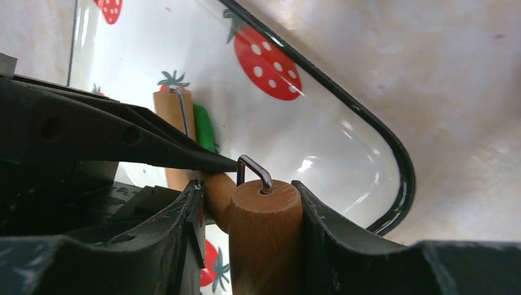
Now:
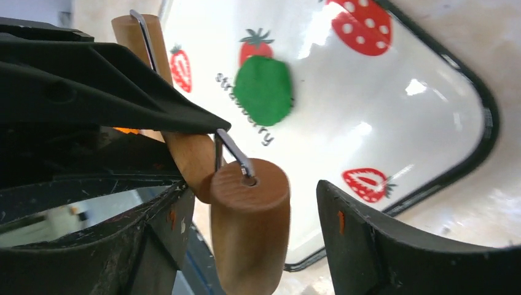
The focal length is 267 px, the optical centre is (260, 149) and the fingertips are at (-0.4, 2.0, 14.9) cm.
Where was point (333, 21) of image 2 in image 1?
[243, 63]
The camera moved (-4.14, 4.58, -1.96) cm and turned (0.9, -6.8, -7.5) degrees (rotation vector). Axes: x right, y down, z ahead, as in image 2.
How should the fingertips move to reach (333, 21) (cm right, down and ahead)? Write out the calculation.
Same point in image 1: (243, 63)
Lens distortion: small
Without the rotation = (243, 63) rotated by (-0.9, 6.8, 7.5) degrees = (286, 68)
Shift in x = 286 - 333 = -47 px
Pixels from centre = 286 - 260 = 26 px
Depth = (focal length * move right - pixels from centre * move ahead) / shift = (267 * (-4.14) - 26 * (-1.96)) / (-47) = (-1105.38 - (-50.96)) / (-47) = -1054.42 / (-47) = 22.4 cm
Right of the camera = (x - centre x) * depth / focal length = (333 - 260) * 22.4 / 267 = 6.1 cm
Down from the camera = (y - centre y) * depth / focal length = (21 - 149) * 22.4 / 267 = -10.7 cm
Offset = (right, down, depth) - fingertips = (6.1, -10.7, 22.4) - (-0.4, 2.0, 14.9) = (6.5, -12.7, 7.5) cm
Between the fingers? no
